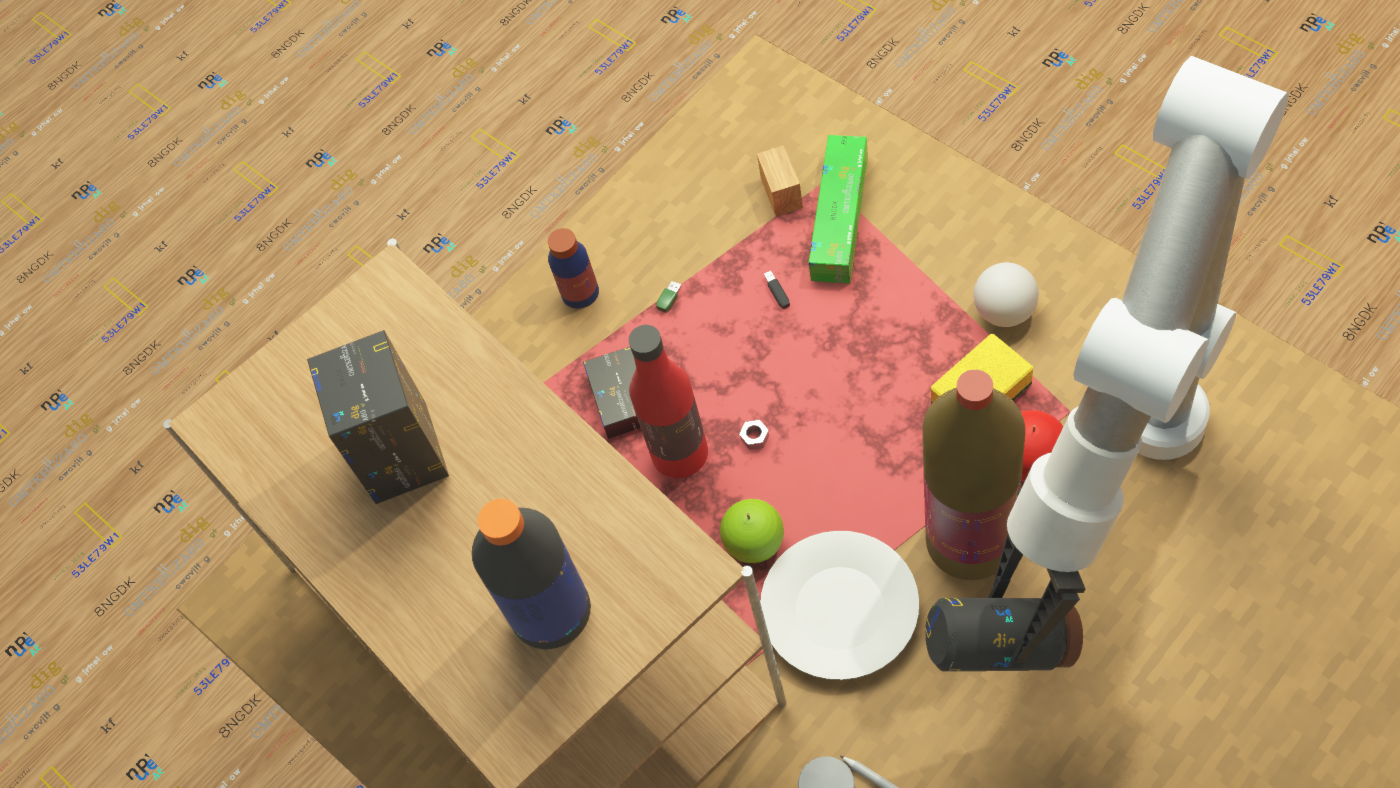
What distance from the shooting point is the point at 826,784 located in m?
1.521

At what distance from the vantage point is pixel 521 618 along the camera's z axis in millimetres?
1249

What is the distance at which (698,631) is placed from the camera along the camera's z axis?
1.464 m

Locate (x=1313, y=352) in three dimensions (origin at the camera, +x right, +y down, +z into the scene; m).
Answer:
(0.883, -0.060, 2.411)

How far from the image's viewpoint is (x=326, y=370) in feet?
4.296

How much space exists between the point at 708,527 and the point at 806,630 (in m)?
0.151

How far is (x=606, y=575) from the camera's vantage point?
4.359ft

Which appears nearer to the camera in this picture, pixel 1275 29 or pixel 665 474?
pixel 665 474

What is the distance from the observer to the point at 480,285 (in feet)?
8.715

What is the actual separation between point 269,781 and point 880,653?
1.081 meters

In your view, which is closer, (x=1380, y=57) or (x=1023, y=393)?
(x=1023, y=393)

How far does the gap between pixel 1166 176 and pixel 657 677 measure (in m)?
0.598

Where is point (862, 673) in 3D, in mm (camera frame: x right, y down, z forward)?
(153, 263, 1579)

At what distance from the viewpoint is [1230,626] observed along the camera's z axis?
1574 mm

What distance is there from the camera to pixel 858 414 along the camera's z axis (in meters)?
1.731

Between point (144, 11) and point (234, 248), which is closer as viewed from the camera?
point (234, 248)

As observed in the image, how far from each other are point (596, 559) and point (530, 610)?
0.374 feet
